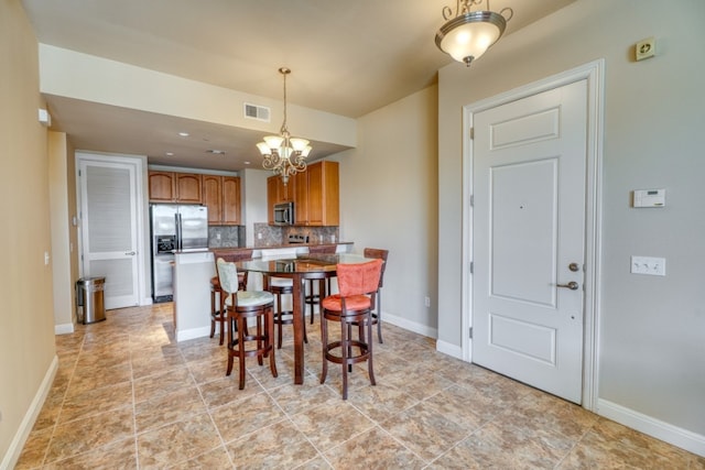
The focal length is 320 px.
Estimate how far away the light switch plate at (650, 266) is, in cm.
196.7
